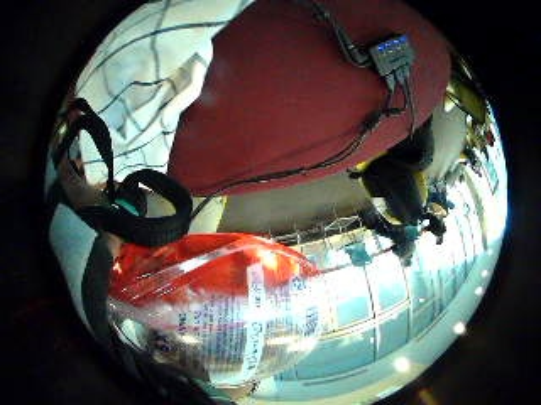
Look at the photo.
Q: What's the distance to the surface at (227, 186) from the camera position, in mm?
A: approximately 230 millimeters
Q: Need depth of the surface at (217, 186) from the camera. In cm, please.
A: approximately 22.8 centimeters
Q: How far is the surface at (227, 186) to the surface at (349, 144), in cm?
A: approximately 22.0 centimeters
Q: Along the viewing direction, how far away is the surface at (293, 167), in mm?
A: approximately 215 millimeters
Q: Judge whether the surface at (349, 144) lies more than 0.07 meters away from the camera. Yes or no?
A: yes
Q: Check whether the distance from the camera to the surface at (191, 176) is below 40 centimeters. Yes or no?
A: yes
